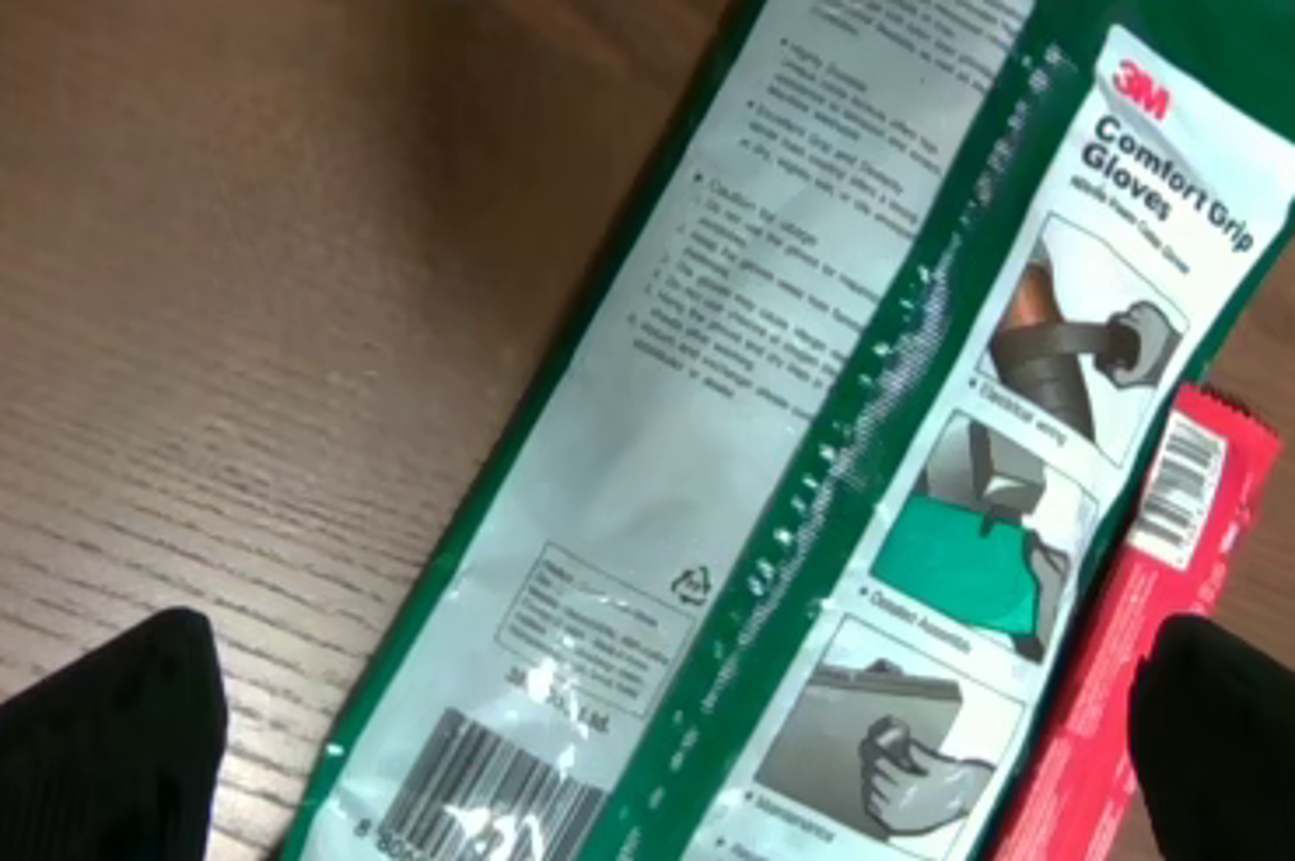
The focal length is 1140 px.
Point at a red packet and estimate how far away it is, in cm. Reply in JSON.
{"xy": [1216, 446], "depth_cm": 26.1}
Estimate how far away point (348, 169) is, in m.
0.232
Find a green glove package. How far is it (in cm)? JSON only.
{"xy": [1062, 47], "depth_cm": 24.6}
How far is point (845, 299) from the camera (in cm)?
23.3
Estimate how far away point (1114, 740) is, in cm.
25.4
